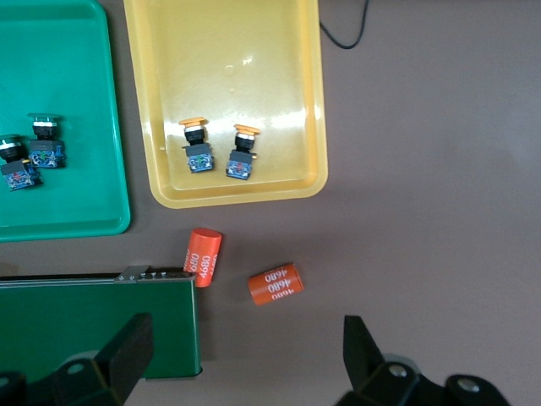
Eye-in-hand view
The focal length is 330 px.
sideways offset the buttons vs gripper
Left 0.097 m

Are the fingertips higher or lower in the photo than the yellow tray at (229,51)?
Lower

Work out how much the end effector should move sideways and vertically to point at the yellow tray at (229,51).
Left 0.050 m; up 0.248 m

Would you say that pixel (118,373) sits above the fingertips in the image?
No

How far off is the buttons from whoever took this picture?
0.477 m

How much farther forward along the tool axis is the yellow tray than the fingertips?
0.351 m

